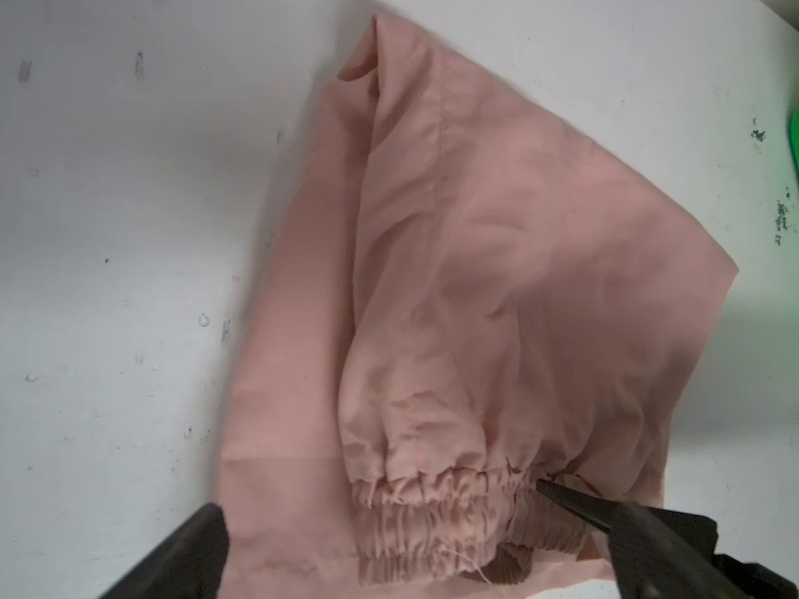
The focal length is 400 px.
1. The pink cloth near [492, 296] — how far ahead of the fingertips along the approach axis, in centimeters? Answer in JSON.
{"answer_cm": 13.7}
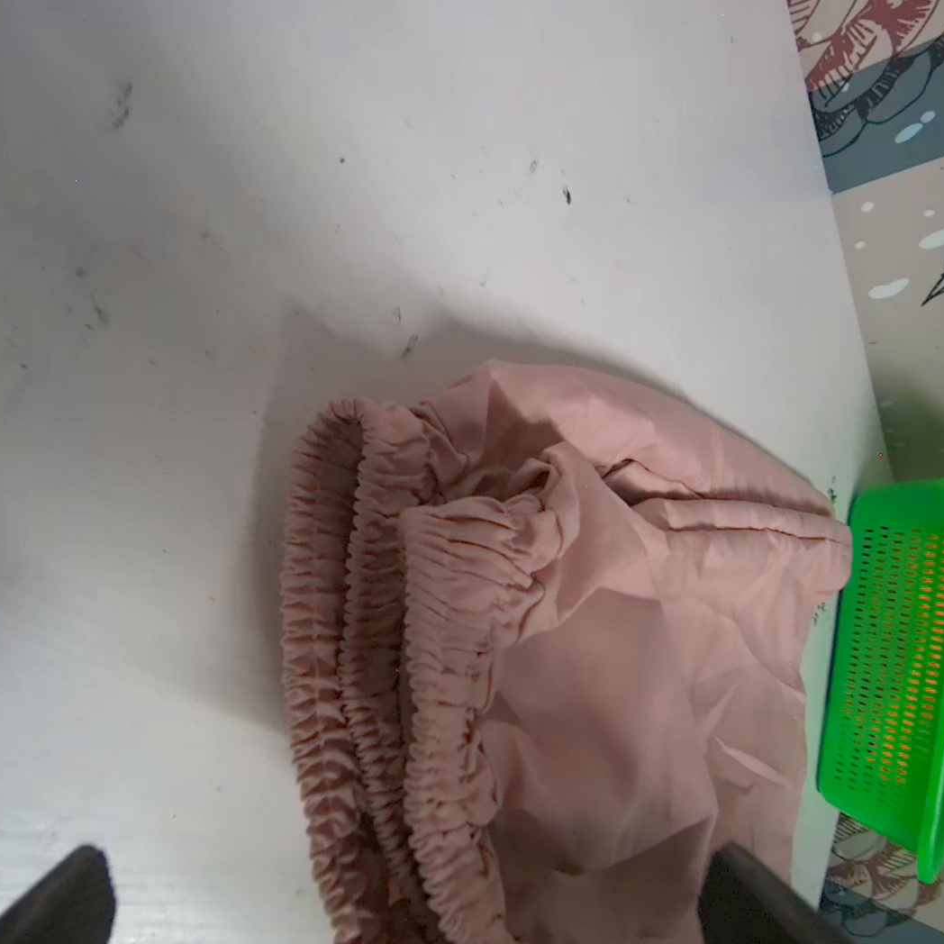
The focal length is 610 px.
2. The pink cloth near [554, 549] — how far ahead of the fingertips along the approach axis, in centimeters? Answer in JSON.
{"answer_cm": 8.4}
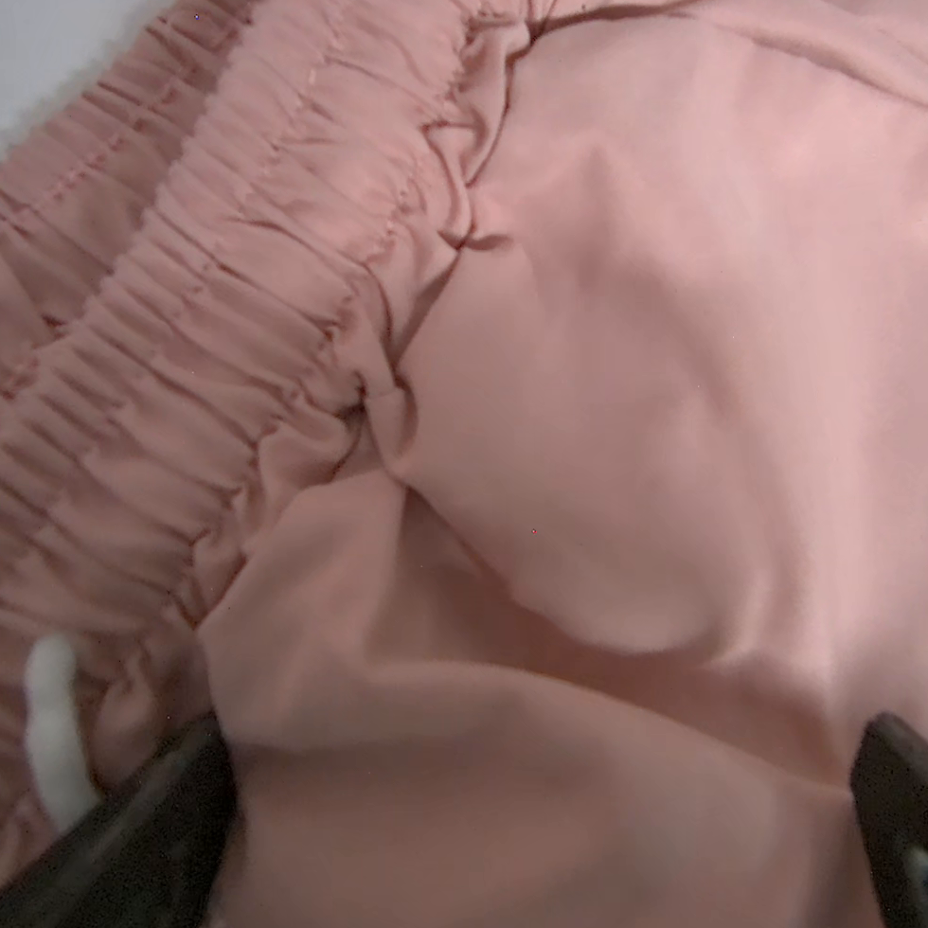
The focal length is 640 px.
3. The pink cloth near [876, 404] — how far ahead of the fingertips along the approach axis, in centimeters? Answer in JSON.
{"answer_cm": 5.5}
